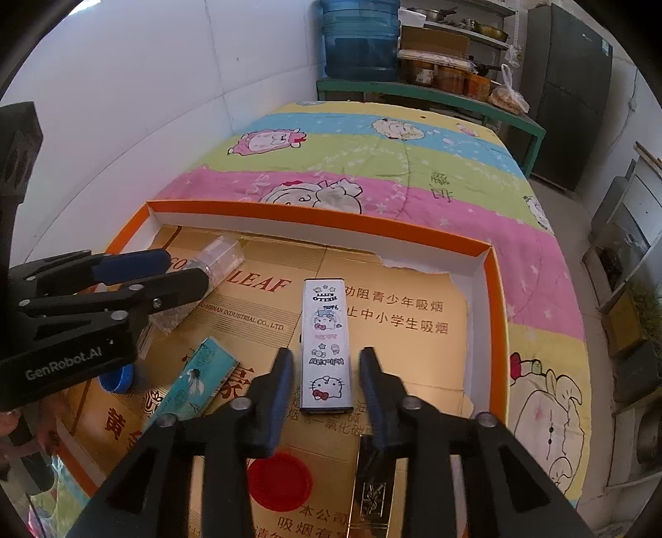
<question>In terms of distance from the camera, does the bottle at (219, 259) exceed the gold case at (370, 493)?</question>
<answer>yes</answer>
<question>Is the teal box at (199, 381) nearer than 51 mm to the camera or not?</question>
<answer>no</answer>
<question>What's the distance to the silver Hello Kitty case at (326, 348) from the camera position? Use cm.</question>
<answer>roughly 12.5 cm</answer>
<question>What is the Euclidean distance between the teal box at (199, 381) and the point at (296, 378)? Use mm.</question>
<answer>roughly 52 mm</answer>
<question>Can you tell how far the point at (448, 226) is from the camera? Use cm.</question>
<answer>roughly 20.0 cm</answer>
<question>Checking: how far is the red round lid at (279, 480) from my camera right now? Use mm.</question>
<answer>roughly 92 mm</answer>
